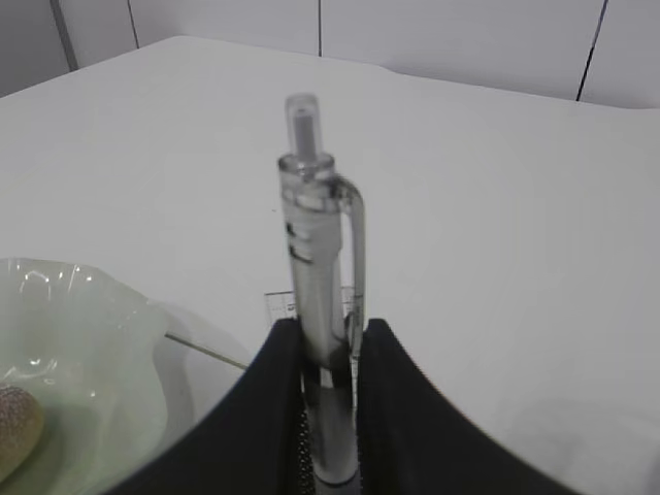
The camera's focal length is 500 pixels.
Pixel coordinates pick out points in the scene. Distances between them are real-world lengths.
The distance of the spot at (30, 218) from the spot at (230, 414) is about eighteen inches.
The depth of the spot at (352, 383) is five inches.
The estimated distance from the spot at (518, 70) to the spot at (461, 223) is fifteen inches.
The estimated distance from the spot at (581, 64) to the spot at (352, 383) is twenty-eight inches.
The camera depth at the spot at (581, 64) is twenty-seven inches.
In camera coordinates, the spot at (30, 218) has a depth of eighteen inches.
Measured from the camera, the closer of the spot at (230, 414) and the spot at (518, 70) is the spot at (230, 414).
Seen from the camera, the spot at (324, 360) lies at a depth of four inches.
